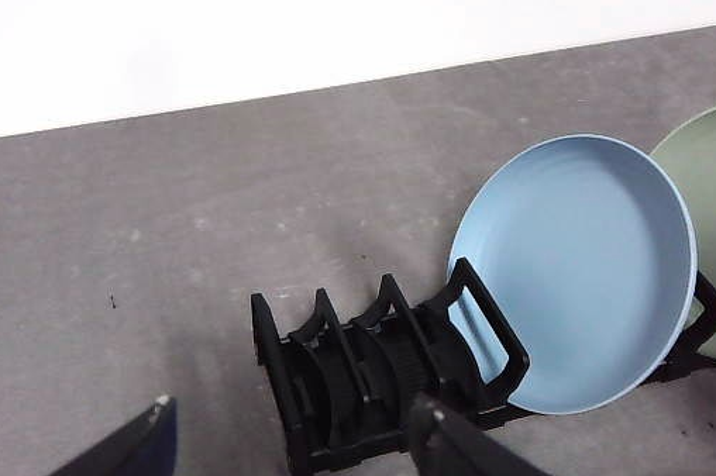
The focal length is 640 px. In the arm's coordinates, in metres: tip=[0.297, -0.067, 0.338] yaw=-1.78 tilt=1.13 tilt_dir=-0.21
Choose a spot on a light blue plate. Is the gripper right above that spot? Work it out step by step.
Light blue plate: pixel (577, 237)
Where the gripper would land: below the picture
Gap right in the picture: about 0.206 m
Gap up in the picture: about 0.286 m
Picture right, in the arm's axes = (cos(yaw), sin(yaw)) = (cos(-1.78), sin(-1.78)) = (-0.208, -0.978)
Picture up, in the arm's axes = (-sin(yaw), cos(yaw)) = (0.978, -0.208)
Move = gap right * picture right + gap up * picture up = 0.206 * (-0.208, -0.978) + 0.286 * (0.978, -0.208) = (0.237, -0.261) m
Target = tip + move = (0.297, -0.067) + (0.237, -0.261) = (0.534, -0.328) m
Distance to move = sqrt(0.237^2 + (-0.261)^2) = 0.353 m
Lined up (within 0.02 m)? 0.353 >= 0.02, so no
